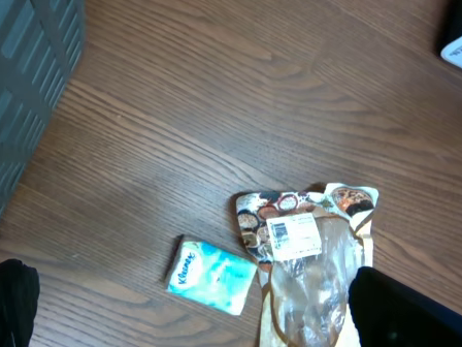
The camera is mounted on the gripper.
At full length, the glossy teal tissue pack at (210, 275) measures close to 7 cm.
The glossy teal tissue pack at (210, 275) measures 5 cm across.
